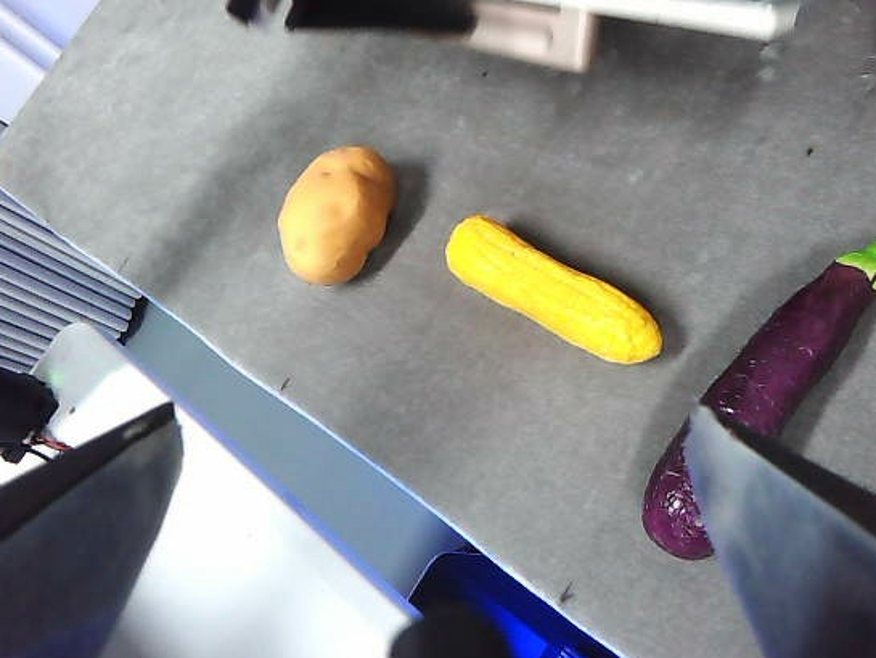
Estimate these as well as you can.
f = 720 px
- How long is the tan-brown potato seen at (336, 213) at its longest point? Use millimeters. Digits only.
= 92
- Next, the distance between the dark purple sweet potato seen at (770, 382) and the yellow corn cob seen at (552, 288). Use millimeters. Digits only.
= 108
- How wide must the gripper open to fit around the tan-brown potato seen at (336, 213)? Use millimeters. Digits only.
= 65
- How far does the camera sit from the tan-brown potato seen at (336, 213)? Use millimeters. Digits only.
= 432
